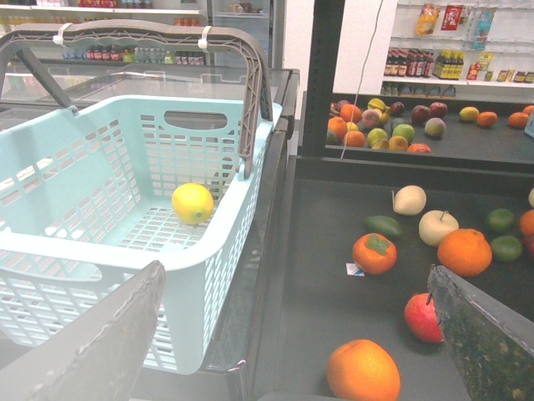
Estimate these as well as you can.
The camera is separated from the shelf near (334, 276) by 26.5 in.
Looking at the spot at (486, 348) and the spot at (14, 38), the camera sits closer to the spot at (486, 348).
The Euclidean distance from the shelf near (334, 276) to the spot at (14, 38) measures 23.9 in.
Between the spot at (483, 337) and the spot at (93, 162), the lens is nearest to the spot at (483, 337).
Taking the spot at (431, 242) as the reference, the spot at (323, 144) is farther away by 9.7 in.
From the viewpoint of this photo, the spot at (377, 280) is 26.3 in away.
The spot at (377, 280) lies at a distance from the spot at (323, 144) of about 18.6 in.
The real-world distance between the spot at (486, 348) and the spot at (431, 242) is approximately 29.6 in.
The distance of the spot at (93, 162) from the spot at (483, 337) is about 19.7 in.
